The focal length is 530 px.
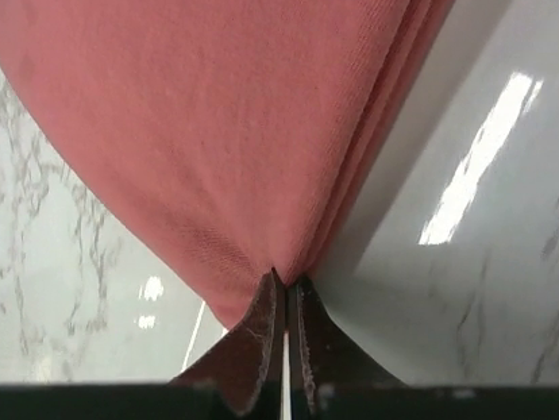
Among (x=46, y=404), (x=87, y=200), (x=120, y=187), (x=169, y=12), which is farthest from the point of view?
(x=87, y=200)

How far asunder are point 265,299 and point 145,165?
3.47 inches

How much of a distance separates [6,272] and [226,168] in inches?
9.45

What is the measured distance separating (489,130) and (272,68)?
0.060 meters

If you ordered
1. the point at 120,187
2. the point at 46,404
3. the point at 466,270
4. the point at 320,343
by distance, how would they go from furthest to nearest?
the point at 120,187
the point at 466,270
the point at 320,343
the point at 46,404

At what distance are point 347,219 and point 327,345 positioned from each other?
51 millimetres

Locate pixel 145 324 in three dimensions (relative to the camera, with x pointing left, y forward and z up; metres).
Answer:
(0.056, 0.222, -0.048)

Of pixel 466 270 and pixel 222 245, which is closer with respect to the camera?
pixel 466 270

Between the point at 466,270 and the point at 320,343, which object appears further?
the point at 466,270

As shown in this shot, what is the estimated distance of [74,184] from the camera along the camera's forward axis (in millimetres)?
248

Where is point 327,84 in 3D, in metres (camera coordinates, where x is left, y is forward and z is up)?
(-0.012, 0.128, 0.030)

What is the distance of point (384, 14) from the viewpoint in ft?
0.373

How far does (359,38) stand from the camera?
0.119 metres

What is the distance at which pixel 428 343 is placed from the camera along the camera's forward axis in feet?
0.417

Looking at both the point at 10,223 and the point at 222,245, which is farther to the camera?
the point at 10,223

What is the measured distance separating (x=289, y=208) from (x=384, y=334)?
0.041 m

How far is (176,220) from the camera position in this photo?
0.604 ft

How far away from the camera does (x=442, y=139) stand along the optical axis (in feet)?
0.385

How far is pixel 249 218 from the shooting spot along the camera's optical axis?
0.155m

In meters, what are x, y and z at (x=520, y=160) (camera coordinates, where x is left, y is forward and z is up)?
(-0.049, 0.106, 0.010)

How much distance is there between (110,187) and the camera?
0.211 meters

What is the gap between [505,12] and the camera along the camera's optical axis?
0.341 feet

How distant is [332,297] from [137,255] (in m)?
0.102
